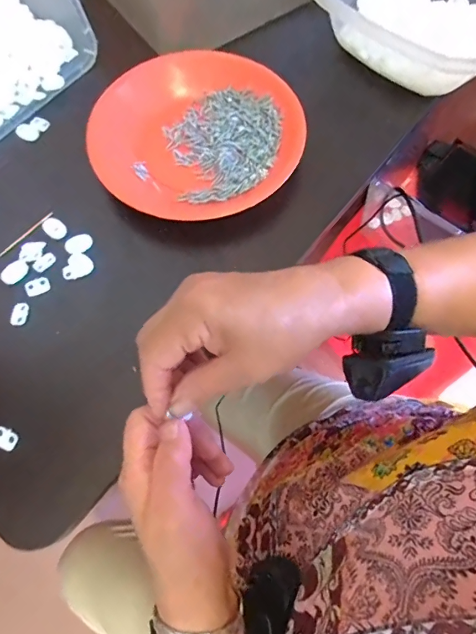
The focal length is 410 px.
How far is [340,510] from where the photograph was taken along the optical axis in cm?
28.3

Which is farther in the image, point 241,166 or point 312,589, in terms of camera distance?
point 241,166

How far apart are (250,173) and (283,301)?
19.2 cm

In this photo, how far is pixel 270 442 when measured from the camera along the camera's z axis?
1.954ft

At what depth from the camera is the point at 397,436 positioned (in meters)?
0.352

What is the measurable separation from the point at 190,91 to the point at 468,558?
1.433 ft

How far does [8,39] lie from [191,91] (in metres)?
0.198

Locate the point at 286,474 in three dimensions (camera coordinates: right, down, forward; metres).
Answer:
(0.044, 0.144, 0.372)

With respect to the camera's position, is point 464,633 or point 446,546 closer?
point 464,633

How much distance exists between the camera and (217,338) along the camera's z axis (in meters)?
0.223

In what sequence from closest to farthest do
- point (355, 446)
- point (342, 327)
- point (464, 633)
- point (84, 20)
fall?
point (464, 633), point (342, 327), point (355, 446), point (84, 20)

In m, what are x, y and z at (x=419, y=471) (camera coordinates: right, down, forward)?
(0.102, 0.087, 0.231)

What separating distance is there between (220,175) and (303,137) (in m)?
0.082

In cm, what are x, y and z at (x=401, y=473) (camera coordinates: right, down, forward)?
(9.6, 9.2, 24.0)

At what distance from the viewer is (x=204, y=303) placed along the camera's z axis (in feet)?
0.723

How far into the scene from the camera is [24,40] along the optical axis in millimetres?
423

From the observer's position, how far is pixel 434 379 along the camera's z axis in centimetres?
79.2

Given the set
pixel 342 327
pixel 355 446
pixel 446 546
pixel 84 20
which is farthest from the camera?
pixel 84 20

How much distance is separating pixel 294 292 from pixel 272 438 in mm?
413

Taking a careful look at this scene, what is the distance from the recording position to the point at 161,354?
22.6 cm

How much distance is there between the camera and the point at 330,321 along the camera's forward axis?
237mm

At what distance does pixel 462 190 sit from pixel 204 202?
53.0cm

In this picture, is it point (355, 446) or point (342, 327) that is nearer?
point (342, 327)
